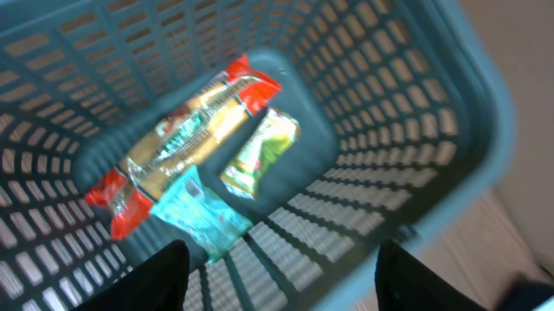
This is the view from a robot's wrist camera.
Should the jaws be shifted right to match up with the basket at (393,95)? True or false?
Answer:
true
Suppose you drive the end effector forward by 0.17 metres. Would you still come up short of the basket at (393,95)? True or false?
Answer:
true
